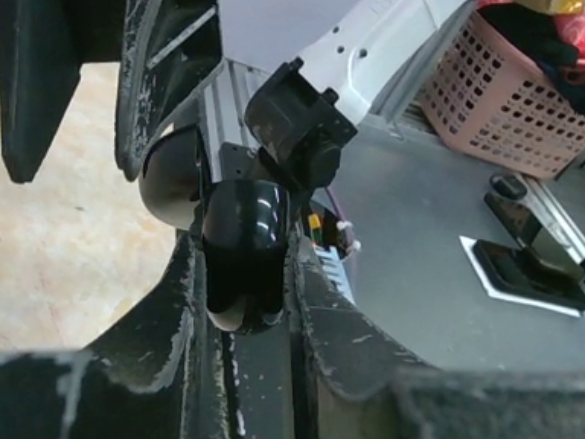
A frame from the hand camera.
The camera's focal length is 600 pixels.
* **camera depth of the spot at column 261, row 5 (centimeters):** 76.4
* **camera depth of the spot at column 20, row 238 (centimeters):** 43.7
* **camera depth of the spot at column 523, row 76 (centimeters):** 82.0
* **camera depth of the spot at column 346, row 317 (centimeters):** 9.5
* **camera depth of the spot at column 145, row 220 (centimeters):** 51.5
* **camera depth of the spot at column 387, row 128 (centimeters):** 87.8
